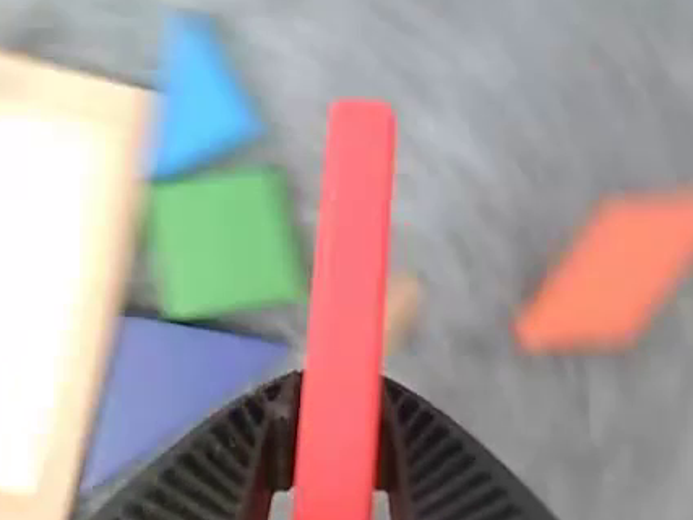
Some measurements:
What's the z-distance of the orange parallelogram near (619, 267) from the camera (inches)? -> about 9 inches
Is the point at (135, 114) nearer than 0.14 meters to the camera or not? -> no
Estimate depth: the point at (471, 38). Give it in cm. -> about 22 centimeters
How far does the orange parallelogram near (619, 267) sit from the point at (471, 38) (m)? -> about 0.08 meters
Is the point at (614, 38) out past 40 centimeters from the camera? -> no
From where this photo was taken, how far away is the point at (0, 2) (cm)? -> about 19 centimeters
